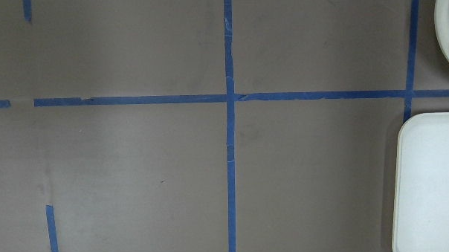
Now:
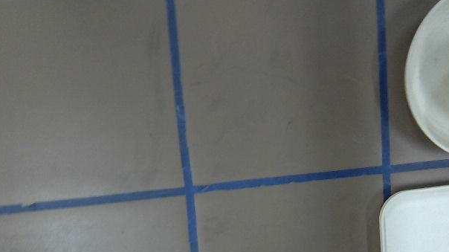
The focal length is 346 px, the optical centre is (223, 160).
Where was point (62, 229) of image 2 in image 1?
[115, 123]
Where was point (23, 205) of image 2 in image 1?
[82, 99]
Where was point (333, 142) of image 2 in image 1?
[363, 64]
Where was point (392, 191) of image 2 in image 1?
[411, 114]
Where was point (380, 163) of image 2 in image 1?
[403, 88]
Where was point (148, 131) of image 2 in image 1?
[198, 40]
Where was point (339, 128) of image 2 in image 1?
[370, 52]
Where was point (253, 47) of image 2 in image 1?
out of view
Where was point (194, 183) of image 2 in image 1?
[235, 92]
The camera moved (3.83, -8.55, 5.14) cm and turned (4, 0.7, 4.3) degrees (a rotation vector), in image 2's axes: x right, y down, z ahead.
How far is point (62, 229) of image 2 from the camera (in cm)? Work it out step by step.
In image 1: (115, 123)
Lens distortion: small
With the camera's turn undone = (115, 123) rotated by (-4, -0.7, -4.3) degrees = (109, 156)
Shift in y = 156 - 229 = -73 px
Pixels from centre = 156 - 160 = -4 px
Depth = (focal length · move down - pixels from centre · move ahead) / shift = (346 · (-8.55) - (-4) · 5.14) / (-73) = (-2958.3 - (-20.56)) / (-73) = -2937.74 / (-73) = 40.2 cm
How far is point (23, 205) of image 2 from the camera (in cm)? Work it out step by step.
In image 1: (82, 99)
Lens distortion: small
With the camera's turn undone = (82, 99) rotated by (-4, -0.7, -4.3) degrees = (75, 134)
Shift in y = 134 - 205 = -71 px
Pixels from centre = 134 - 160 = -26 px
Depth = (focal length · move down - pixels from centre · move ahead) / shift = (346 · (-8.55) - (-26) · 5.14) / (-71) = (-2958.3 - (-133.64)) / (-71) = -2824.66 / (-71) = 39.8 cm
